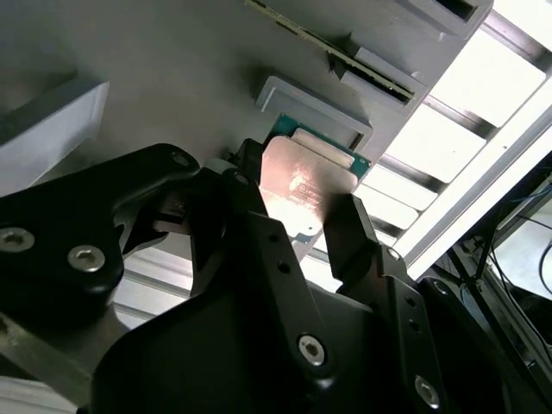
How far away from the viewer does the spot at (536, 321) sit? A rough figure will do.
The distance from the camera to the spot at (536, 321) comes out to 154 cm.
Straight-line distance, the spot at (22, 40) to the spot at (496, 143)? A rough figure will do.
Measured point to point, the spot at (22, 40) and the spot at (496, 143) are 24 cm apart.
Determine whether the spot at (496, 143) is located at a distance greater than 10 cm from the camera. Return a boolean.
True
Please tell me whether the spot at (49, 104) or the spot at (22, 40) is farther from the camera.
In this photo, of the spot at (49, 104) and the spot at (22, 40), the more distant one is the spot at (22, 40).
Is the spot at (168, 102) in excess of 30 cm from the lens? Return a boolean.
False
